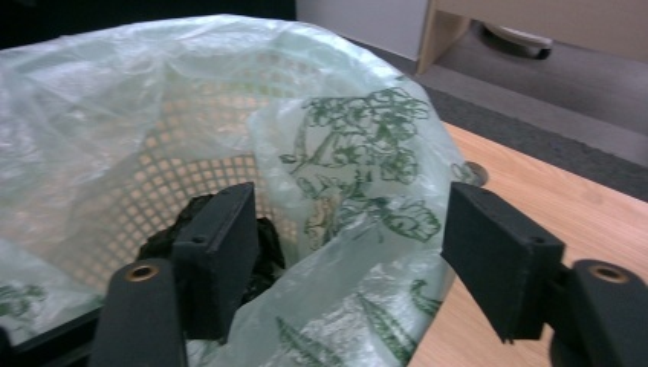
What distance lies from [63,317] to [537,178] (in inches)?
20.84

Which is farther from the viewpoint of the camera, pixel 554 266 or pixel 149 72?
pixel 149 72

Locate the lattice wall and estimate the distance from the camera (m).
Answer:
(176, 190), 0.268 m

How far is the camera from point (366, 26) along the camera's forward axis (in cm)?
173.7

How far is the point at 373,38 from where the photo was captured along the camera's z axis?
175.7cm

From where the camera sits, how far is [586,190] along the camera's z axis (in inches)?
17.73

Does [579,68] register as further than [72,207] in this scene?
Yes

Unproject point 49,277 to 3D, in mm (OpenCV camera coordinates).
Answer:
(-120, 42, 145)

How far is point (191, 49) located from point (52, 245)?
0.498 feet

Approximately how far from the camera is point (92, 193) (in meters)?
0.217

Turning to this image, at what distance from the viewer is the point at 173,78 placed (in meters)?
0.228

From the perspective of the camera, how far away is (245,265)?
8.4 centimetres

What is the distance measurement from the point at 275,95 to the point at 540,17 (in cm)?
149.5

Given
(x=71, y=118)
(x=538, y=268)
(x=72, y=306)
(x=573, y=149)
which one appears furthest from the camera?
(x=573, y=149)

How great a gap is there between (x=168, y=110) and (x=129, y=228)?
9.6 cm

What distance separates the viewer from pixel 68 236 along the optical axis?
0.210 m

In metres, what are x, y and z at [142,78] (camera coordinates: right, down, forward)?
(-0.120, -0.070, 0.221)

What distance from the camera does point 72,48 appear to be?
0.211 m
